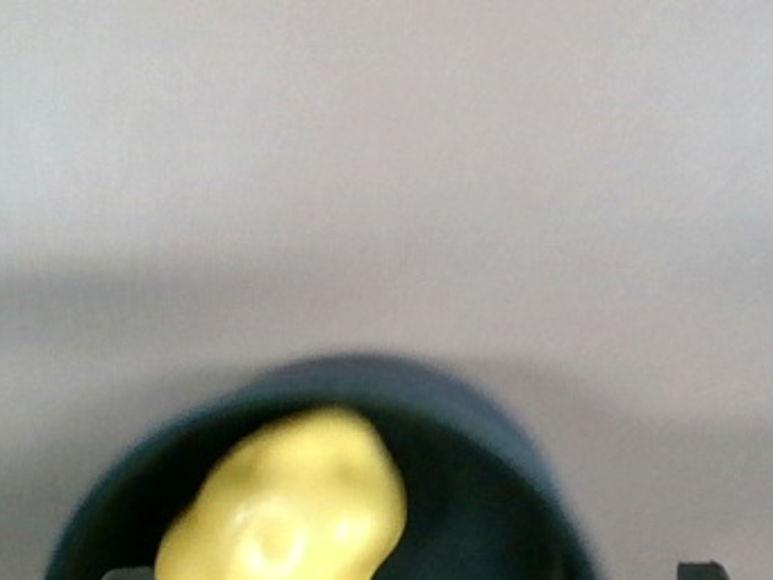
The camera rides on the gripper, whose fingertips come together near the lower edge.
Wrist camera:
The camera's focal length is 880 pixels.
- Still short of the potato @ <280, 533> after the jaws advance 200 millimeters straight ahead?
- no
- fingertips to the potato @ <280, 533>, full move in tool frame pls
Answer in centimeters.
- left by 5 centimeters, down by 4 centimeters, forward by 10 centimeters
